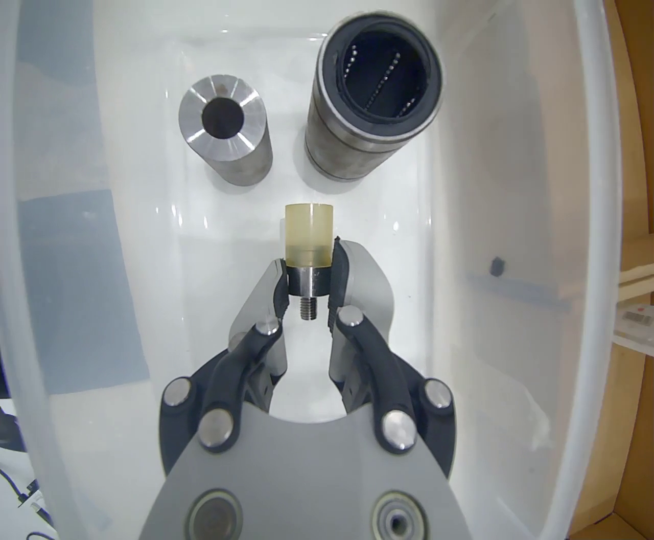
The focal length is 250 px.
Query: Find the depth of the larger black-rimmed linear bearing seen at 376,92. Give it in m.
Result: 0.119 m.
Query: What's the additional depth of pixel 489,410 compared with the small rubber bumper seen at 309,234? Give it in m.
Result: 0.027 m.
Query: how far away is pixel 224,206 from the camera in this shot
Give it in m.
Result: 0.154 m.
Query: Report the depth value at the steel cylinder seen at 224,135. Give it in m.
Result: 0.110 m.
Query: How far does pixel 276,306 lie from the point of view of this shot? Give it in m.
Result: 0.100 m.
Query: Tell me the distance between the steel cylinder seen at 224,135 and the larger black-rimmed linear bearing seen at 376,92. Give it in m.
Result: 0.078 m.
